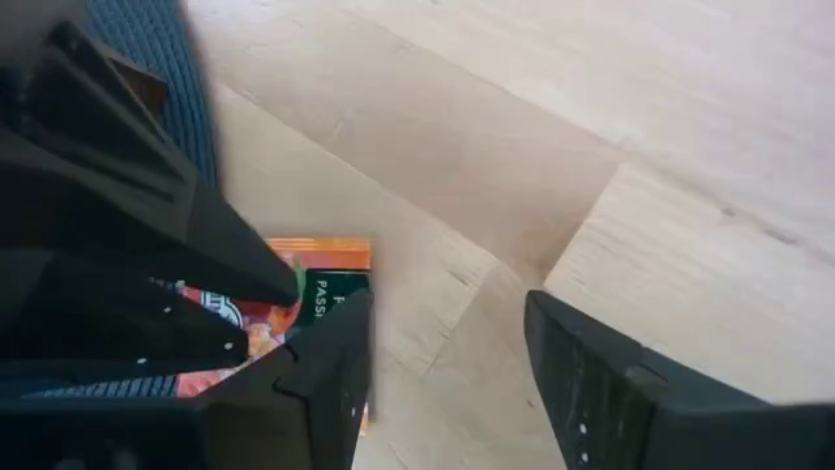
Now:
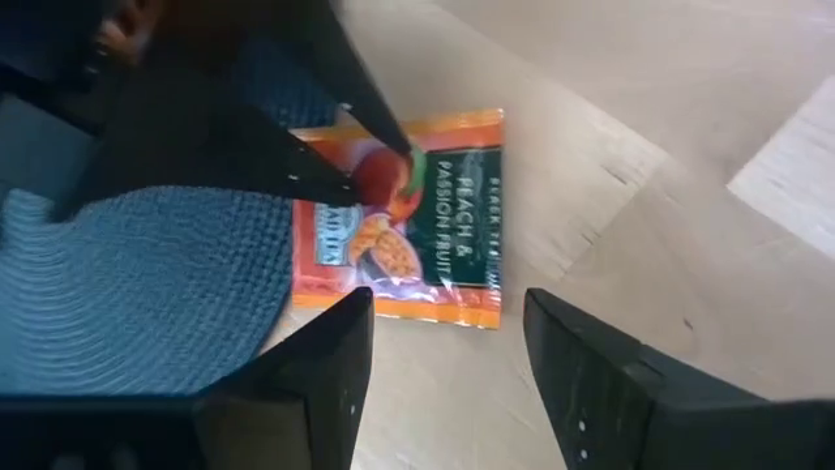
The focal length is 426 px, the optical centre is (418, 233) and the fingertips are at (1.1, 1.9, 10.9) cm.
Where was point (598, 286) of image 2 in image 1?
[457, 376]
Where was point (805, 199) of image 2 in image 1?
[601, 292]
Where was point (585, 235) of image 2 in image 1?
[441, 332]
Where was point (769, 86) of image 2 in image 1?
[563, 202]
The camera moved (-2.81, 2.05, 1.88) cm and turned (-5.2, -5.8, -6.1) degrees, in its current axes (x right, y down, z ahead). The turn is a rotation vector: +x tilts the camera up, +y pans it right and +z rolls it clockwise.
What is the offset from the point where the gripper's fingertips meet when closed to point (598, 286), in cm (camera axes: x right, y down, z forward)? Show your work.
Same point in image 1: (457, 376)
Lens distortion: small
Without the rotation = (457, 376) rotated by (5.2, 5.8, 6.1) degrees = (486, 341)
Disparity in x = 486 - 598 = -112 px
Pixels from centre = 486 - 418 = 68 px
Depth = (focal length × move right - pixels from centre × move ahead) / disparity = (426 × (-2.81) - 68 × 1.88) / (-112) = (-1197.06 - 127.84) / (-112) = -1324.9 / (-112) = 11.8 cm
Right of the camera = (x - centre x) × depth / focal length = (598 - 418) × 11.8 / 426 = 5.0 cm
Down from the camera = (y - centre y) × depth / focal length = (286 - 233) × 11.8 / 426 = 1.5 cm
From the fingertips = (right, down, depth) - fingertips = (5.0, 1.5, 11.8) - (1.1, 1.9, 10.9) = (3.9, -0.4, 0.9) cm
Is that point where the fingertips would close? maybe
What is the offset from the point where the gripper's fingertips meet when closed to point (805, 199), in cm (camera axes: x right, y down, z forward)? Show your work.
Same point in image 1: (601, 292)
Lens distortion: small
Without the rotation = (601, 292) rotated by (5.2, 5.8, 6.1) degrees = (647, 277)
Disparity in x = 647 - 805 = -158 px
Pixels from centre = 647 - 418 = 229 px
Depth = (focal length × move right - pixels from centre × move ahead) / disparity = (426 × (-2.81) - 229 × 1.88) / (-158) = (-1197.06 - 430.52) / (-158) = -1627.58 / (-158) = 10.3 cm
Right of the camera = (x - centre x) × depth / focal length = (805 - 418) × 10.3 / 426 = 9.4 cm
Down from the camera = (y - centre y) × depth / focal length = (199 - 233) × 10.3 / 426 = -0.8 cm
From the fingertips = (right, down, depth) - fingertips = (9.4, -0.8, 10.3) - (1.1, 1.9, 10.9) = (8.3, -2.7, -0.6) cm
Is that point where the fingertips would close? no
